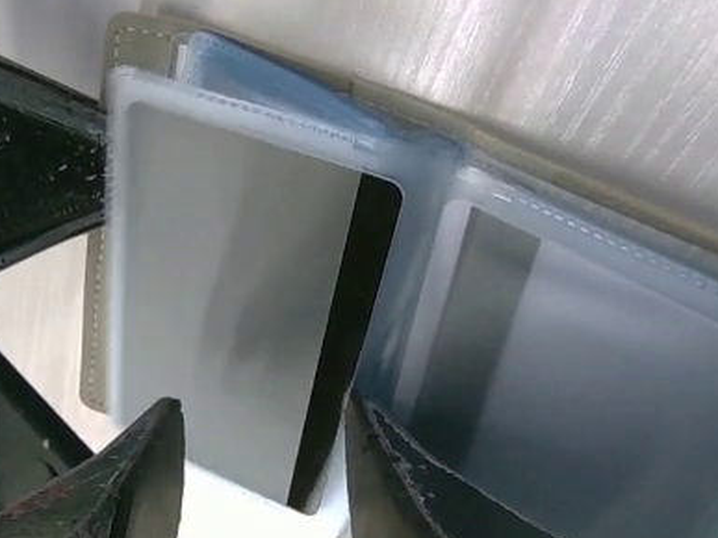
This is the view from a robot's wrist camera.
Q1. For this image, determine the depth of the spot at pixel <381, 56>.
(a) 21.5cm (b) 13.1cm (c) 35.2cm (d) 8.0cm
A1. (b)

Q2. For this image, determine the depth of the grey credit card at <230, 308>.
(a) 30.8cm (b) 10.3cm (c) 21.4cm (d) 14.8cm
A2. (d)

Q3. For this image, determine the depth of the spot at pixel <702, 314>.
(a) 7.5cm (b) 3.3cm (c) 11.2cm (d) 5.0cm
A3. (c)

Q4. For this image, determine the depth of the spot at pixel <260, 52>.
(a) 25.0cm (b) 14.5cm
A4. (b)

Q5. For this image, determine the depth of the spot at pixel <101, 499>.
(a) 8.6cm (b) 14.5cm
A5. (a)

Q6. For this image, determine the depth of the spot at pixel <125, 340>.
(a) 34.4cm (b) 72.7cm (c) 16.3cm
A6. (c)

